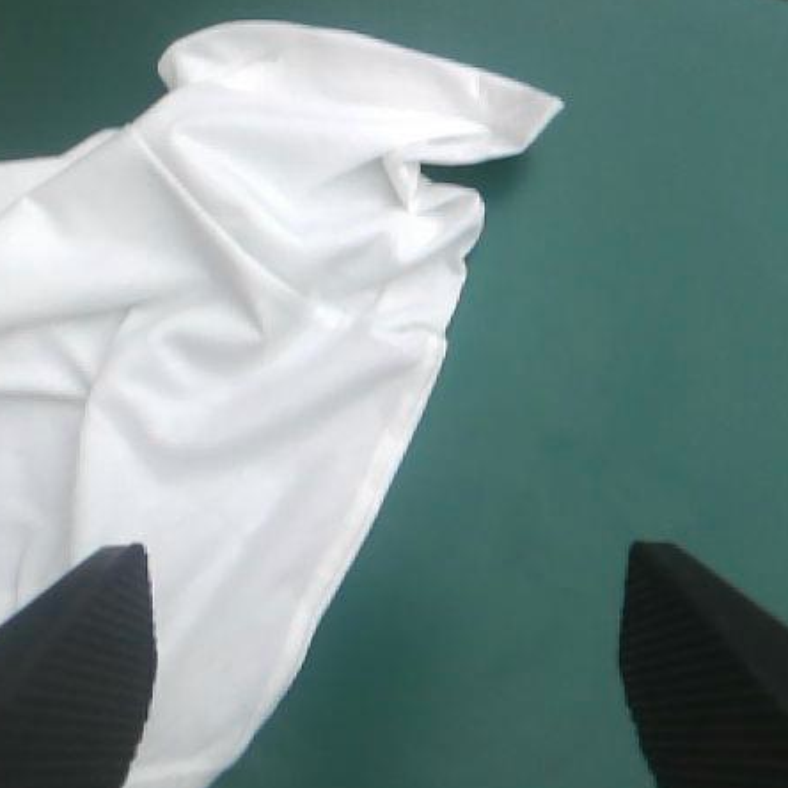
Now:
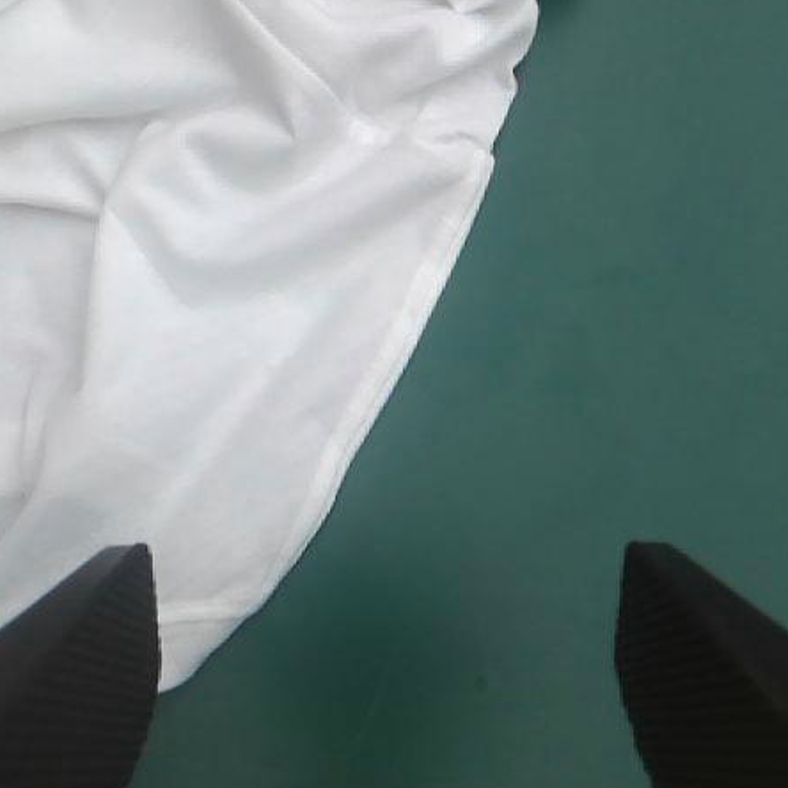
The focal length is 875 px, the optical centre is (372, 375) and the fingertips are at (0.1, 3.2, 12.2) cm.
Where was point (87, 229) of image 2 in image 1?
[73, 413]
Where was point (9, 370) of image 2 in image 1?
[2, 543]
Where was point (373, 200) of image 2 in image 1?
[336, 383]
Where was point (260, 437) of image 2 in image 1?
[235, 604]
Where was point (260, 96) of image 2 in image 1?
[230, 296]
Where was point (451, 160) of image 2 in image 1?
[407, 348]
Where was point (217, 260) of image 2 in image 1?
[193, 443]
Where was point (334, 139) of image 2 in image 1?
[299, 325]
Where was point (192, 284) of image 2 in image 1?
[171, 464]
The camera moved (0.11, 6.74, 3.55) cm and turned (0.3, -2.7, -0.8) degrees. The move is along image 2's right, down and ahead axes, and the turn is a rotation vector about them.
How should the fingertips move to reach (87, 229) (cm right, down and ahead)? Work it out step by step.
Match in image 1: (73, 413)
Lens distortion: small
With the camera's turn undone = (73, 413) rotated by (-0.3, 2.7, 0.8) degrees = (118, 413)
Shift in y = 413 - 229 = 184 px
Pixels from centre = 413 - 375 = 38 px
Depth = (focal length × move down - pixels from centre × move ahead) / shift = (875 × 6.74 - 38 × 3.55) / 184 = (5897.5 - 134.9) / 184 = 5762.6 / 184 = 31.3 cm
Right of the camera = (x - centre x) × depth / focal length = (87 - 372) × 31.3 / 875 = -10.2 cm
Down from the camera = (y - centre y) × depth / focal length = (229 - 375) × 31.3 / 875 = -5.2 cm
From the fingertips = (right, down, depth) - fingertips = (-10.2, -5.2, 31.3) - (0.1, 3.2, 12.2) = (-10.3, -8.4, 19.1) cm
Is that point where the fingertips would close? no
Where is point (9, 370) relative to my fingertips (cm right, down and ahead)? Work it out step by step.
Match in image 1: (2, 543)
Lens distortion: small
With the camera's turn undone = (2, 543) rotated by (-0.3, 2.7, 0.8) degrees = (47, 540)
Shift in y = 540 - 370 = 170 px
Pixels from centre = 540 - 375 = 165 px
Depth = (focal length × move down - pixels from centre × move ahead) / shift = (875 × 6.74 - 165 × 3.55) / 170 = (5897.5 - 585.75) / 170 = 5311.75 / 170 = 31.2 cm
Right of the camera = (x - centre x) × depth / focal length = (9 - 372) × 31.2 / 875 = -12.9 cm
Down from the camera = (y - centre y) × depth / focal length = (370 - 375) × 31.2 / 875 = -0.2 cm
From the fingertips = (right, down, depth) - fingertips = (-12.9, -0.2, 31.2) - (0.1, 3.2, 12.2) = (-13.0, -3.4, 19.0) cm
Is that point where the fingertips would close? no
